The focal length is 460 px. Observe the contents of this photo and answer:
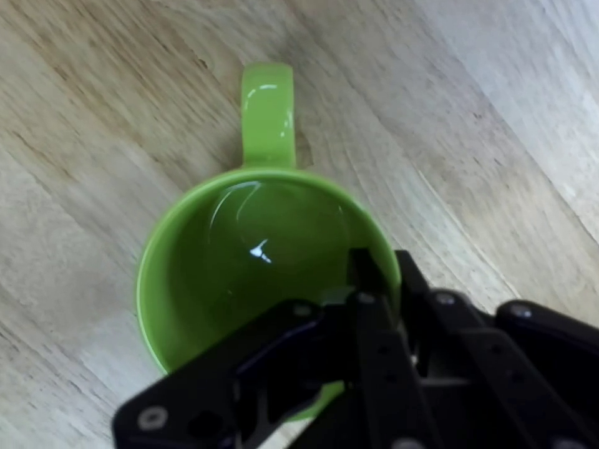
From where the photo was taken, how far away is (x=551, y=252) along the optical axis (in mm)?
255

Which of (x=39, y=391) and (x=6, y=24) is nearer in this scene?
(x=6, y=24)

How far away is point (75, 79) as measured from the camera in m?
0.227

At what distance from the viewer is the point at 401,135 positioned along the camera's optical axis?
0.792 feet

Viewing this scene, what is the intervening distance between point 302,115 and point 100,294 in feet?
0.465

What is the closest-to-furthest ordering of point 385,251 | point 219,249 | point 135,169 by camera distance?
1. point 385,251
2. point 219,249
3. point 135,169

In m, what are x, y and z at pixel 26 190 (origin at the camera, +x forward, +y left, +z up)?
(0.232, 0.138, 0.017)

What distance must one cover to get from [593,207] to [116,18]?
0.270m

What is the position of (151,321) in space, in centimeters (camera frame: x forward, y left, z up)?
(15.6, 5.0, -3.3)

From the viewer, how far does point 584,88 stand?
24.5 cm

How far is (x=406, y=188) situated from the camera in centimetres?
24.5

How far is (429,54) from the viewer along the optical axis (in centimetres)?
23.7

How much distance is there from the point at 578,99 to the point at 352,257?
0.175 meters

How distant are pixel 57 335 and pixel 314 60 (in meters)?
0.197

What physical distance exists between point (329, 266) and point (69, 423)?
17.0 cm

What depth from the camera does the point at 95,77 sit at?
22.7 cm

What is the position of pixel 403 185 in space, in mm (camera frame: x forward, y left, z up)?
(245, -56, 21)

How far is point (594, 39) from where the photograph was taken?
24.2 centimetres

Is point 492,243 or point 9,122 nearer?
point 9,122

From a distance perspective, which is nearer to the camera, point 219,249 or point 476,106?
point 219,249

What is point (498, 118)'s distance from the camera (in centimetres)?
24.4

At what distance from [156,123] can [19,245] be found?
0.095m

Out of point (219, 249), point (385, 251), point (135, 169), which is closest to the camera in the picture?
point (385, 251)
